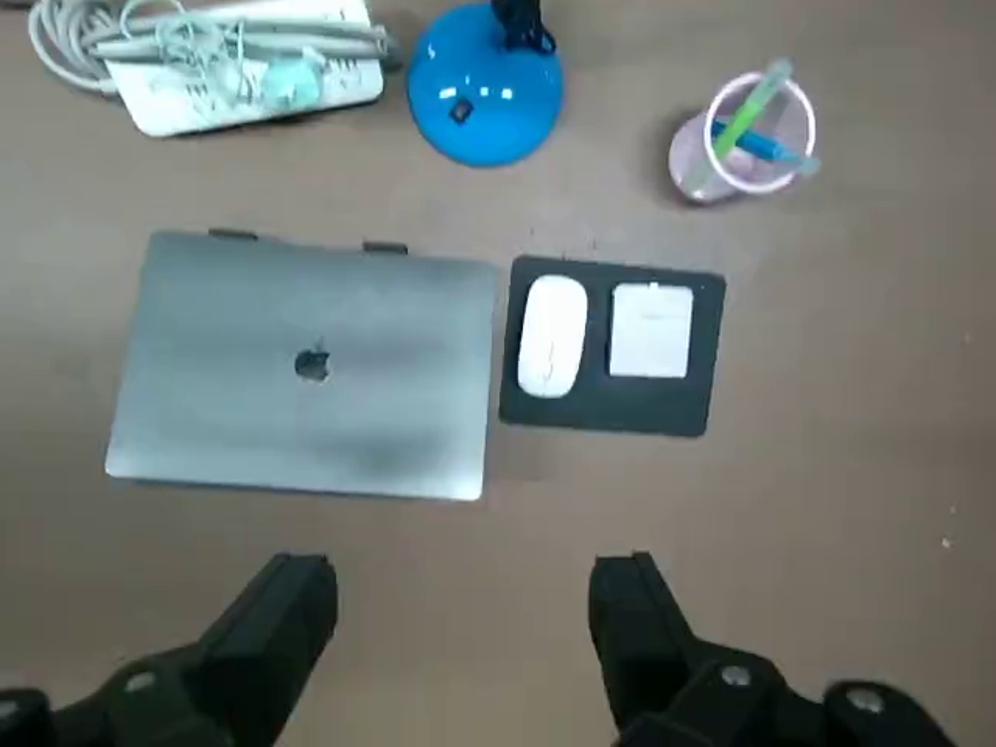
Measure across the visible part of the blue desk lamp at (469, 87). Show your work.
Real span ≈ 13.6 cm
Edges: (410, 99), (560, 70)
Span in pixels = √((560 - 410)² + (99 - 70)²) = 153 px
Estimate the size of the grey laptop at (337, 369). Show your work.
Real span ≈ 30.8 cm
Edges: (127, 353), (490, 381)
Span in pixels = √((490 - 127)² + (381 - 353)²) = 364 px
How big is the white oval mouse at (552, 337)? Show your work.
Real span ≈ 11.5 cm
Edges: (544, 398), (561, 276)
Span in pixels = √((561 - 544)² + (398 - 276)²) = 123 px
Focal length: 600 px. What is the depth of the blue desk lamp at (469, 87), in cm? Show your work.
Distance from the camera = focal length × real span / span in pixels = 600 × 13.6 / 153 = 53.3 cm
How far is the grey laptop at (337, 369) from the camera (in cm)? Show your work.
Distance from the camera = focal length × real span / span in pixels = 600 × 30.8 / 364 = 50.8 cm
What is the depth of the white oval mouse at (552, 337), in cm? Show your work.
Distance from the camera = focal length × real span / span in pixels = 600 × 11.5 / 123 = 56.1 cm
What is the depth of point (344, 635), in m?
0.61
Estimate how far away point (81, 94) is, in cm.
52.3
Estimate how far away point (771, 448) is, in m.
0.61
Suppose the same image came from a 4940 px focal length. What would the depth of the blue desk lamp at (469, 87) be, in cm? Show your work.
Distance from the camera = focal length × real span / span in pixels = 4940 × 13.6 / 153 = 439.1 cm
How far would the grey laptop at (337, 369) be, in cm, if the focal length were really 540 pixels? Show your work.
Distance from the camera = focal length × real span / span in pixels = 540 × 30.8 / 364 = 45.7 cm
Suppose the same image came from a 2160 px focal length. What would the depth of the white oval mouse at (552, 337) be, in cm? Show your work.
Distance from the camera = focal length × real span / span in pixels = 2160 × 11.5 / 123 = 202.0 cm
